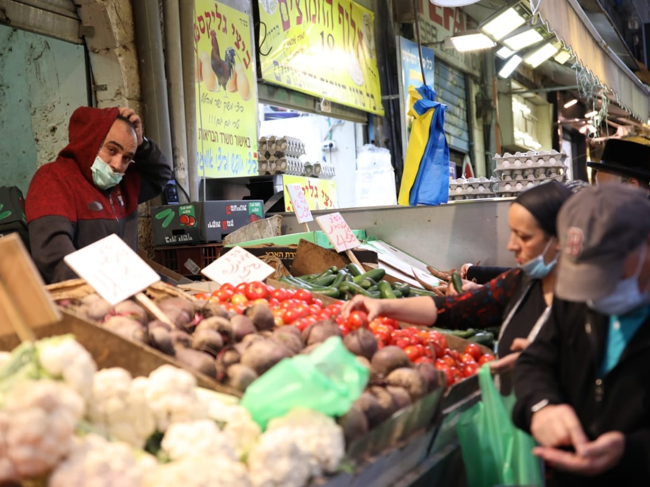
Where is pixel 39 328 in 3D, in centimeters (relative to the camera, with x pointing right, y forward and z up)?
(-80, 206, -24)

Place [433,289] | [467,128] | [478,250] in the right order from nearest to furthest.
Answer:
1. [433,289]
2. [478,250]
3. [467,128]

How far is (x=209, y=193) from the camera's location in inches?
276

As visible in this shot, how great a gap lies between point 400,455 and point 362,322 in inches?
35.2

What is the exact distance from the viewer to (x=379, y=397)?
210cm

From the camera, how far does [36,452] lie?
4.48 ft

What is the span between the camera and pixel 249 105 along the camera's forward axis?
25.5ft

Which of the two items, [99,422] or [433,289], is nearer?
[99,422]

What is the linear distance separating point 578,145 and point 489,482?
21.5m

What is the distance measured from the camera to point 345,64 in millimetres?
10094

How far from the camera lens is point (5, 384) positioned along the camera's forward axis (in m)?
1.55

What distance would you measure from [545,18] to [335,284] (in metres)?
2.61

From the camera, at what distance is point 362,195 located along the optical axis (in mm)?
11084

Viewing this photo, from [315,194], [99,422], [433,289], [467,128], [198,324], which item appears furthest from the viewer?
[467,128]

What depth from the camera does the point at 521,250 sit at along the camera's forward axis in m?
2.57

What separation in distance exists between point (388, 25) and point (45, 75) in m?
6.77

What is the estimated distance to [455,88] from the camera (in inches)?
555

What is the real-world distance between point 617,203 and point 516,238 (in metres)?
0.95

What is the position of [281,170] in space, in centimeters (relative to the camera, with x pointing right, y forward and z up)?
(-46, 771, 77)

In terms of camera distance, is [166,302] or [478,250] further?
[478,250]

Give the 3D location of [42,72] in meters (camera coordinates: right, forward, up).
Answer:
(-2.32, 6.02, 1.41)

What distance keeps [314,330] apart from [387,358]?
32cm

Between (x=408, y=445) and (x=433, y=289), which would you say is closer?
(x=408, y=445)
